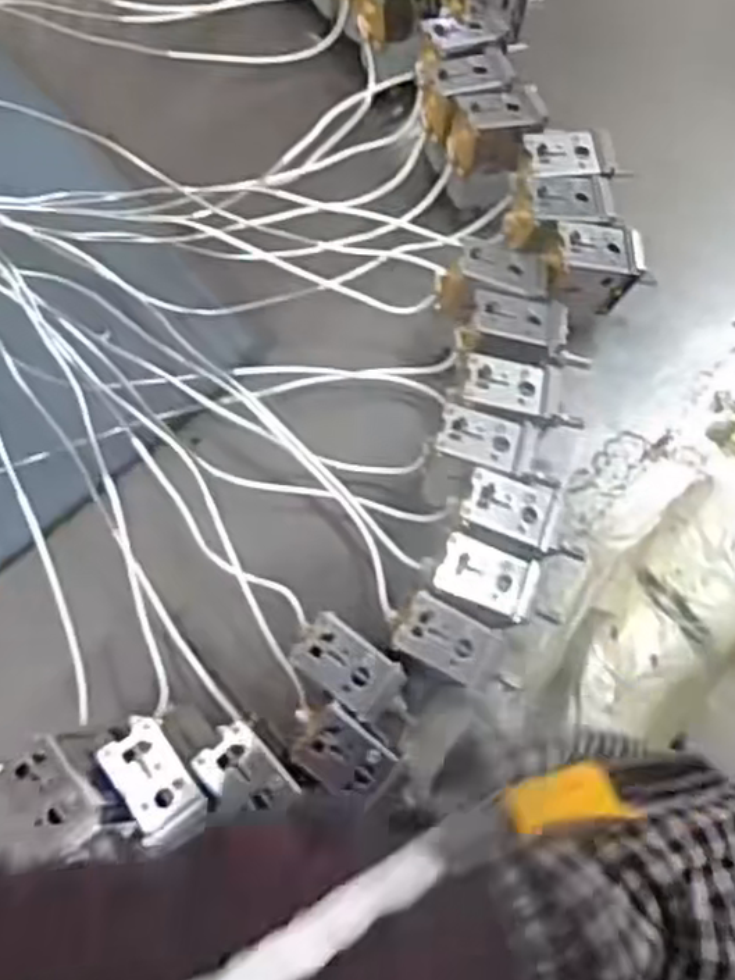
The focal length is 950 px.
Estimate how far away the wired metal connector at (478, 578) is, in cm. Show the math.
Endpoints: (439, 560), (534, 598)
Real span ≈ 3.9 cm
Span in pixels = √((534 - 439)² + (598 - 560)²) = 102 px
Depth = focal length · real span / span in pixels = 950 · 3.9 / 102 = 36.3 cm
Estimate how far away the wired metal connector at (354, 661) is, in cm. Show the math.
Endpoints: (301, 634), (399, 706)
Real span ≈ 4.4 cm
Span in pixels = √((399 - 301)² + (706 - 634)²) = 122 px
Depth = focal length · real span / span in pixels = 950 · 4.4 / 122 = 34.3 cm
